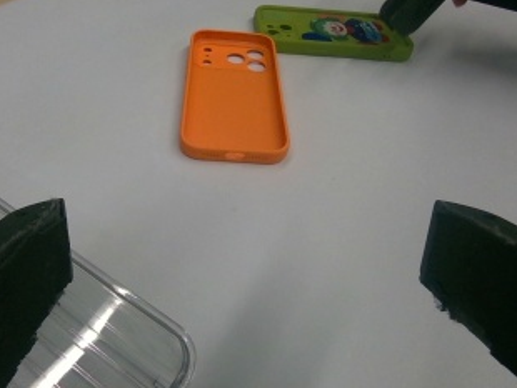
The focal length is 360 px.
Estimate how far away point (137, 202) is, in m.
0.22
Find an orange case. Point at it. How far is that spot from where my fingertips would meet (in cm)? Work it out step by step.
Where the fingertips would meet: pixel (244, 212), depth ≈ 11.4 cm
Orange case: pixel (235, 97), depth ≈ 28.7 cm
Ahead = object depth - fingertip depth = 28.7 - 11.4 = 17.3 cm
Right of the fingertips ≈ 0.8 cm
Down from the fingertips ≈ -8.0 cm
Straight-line distance = √(ahead² + right² + down²) = √(17.3² + 0.8² + (-8.0)²) = 19.1 cm
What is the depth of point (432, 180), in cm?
25.0
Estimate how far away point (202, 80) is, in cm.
29.8
